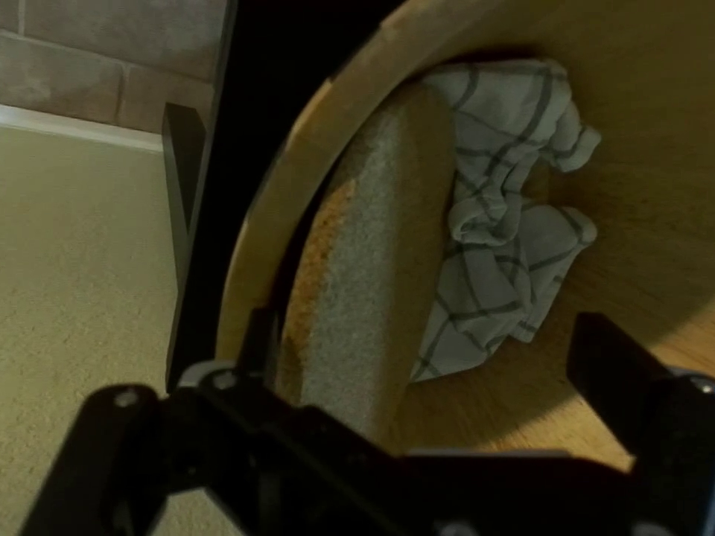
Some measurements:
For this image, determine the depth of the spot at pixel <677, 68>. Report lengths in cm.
25.7
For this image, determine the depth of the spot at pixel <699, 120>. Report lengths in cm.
27.8
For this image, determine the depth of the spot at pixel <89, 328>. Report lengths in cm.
39.5
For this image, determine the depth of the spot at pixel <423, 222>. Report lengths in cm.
25.7
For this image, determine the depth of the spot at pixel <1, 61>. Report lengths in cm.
80.9
